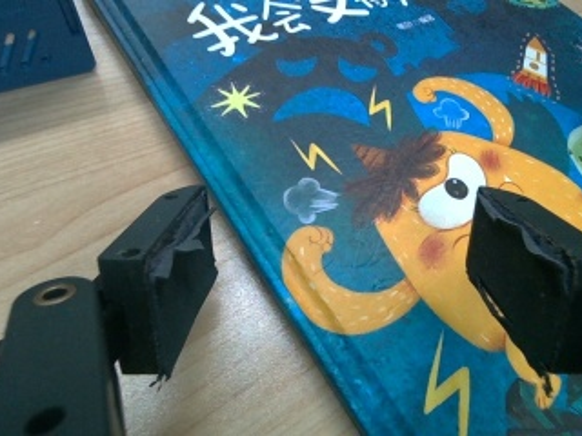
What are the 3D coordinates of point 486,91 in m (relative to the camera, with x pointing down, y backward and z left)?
(-0.053, -0.161, -0.082)

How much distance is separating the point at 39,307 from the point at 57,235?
2.50 inches

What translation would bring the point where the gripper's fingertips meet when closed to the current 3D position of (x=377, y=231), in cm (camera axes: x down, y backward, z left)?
(0.2, -1.2, -1.0)

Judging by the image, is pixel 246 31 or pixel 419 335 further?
pixel 246 31

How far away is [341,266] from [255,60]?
0.302 feet

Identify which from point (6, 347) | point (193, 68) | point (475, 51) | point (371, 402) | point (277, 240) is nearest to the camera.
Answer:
point (6, 347)

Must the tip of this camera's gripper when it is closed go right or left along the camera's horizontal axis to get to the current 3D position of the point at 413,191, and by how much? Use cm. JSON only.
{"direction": "right", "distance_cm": 2.4}

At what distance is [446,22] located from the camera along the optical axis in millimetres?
183

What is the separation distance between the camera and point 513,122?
153 millimetres

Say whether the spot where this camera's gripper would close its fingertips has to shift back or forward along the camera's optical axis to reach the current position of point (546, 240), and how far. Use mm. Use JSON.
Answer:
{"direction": "back", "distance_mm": 38}

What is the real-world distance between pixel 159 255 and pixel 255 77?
10.1 centimetres

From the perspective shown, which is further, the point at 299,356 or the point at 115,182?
the point at 115,182

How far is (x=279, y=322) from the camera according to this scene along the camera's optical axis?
0.112 metres

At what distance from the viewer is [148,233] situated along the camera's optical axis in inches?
2.94

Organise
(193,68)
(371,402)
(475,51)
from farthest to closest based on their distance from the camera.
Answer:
(475,51) > (193,68) > (371,402)

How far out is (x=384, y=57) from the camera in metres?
0.165

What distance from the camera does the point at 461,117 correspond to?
0.152 meters

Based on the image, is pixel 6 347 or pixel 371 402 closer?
pixel 6 347

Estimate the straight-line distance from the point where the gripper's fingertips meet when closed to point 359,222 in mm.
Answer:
14

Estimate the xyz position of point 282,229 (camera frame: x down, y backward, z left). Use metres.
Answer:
(0.004, -0.121, 0.002)

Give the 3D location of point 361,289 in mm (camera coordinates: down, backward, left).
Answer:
(21, -113, -20)

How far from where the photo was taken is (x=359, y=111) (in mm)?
148

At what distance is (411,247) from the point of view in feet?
0.395

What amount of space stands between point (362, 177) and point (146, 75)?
0.290 ft

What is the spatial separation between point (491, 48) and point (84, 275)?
0.189 meters

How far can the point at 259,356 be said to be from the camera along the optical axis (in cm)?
10.6

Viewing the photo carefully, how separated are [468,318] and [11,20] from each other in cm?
16.8
